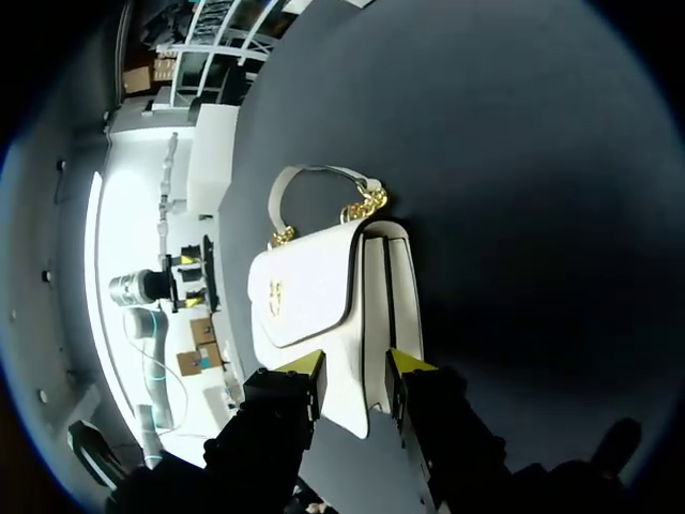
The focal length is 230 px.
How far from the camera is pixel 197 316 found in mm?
2292

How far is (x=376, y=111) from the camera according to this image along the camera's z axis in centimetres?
15.3

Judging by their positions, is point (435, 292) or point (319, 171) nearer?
point (435, 292)

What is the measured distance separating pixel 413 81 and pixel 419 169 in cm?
7.4

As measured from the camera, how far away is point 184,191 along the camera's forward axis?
7.703 feet

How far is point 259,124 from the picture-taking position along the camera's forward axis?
1.245ft

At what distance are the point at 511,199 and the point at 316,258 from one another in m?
0.120

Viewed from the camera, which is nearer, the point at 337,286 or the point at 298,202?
the point at 337,286

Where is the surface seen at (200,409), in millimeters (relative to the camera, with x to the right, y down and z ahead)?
(-2174, 2037, 2160)

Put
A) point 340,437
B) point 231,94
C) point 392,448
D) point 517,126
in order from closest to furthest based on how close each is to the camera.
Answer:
point 517,126 → point 392,448 → point 340,437 → point 231,94

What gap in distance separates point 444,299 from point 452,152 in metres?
0.089

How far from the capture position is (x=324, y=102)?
0.205 meters

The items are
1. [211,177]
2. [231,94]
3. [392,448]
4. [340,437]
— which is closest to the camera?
[392,448]

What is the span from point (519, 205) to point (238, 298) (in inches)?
25.11

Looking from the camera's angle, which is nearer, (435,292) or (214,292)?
(435,292)

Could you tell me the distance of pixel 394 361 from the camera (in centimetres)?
9.8

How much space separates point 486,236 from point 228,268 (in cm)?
72.4

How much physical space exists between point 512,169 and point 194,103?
11.309 feet

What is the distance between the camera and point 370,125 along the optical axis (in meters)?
0.160

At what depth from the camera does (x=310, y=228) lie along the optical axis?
0.777 ft

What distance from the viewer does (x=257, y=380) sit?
8.0 centimetres

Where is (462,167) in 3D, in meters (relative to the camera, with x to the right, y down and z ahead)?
(0.062, -0.056, 0.110)

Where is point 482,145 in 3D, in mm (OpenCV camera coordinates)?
(71, -67, 99)
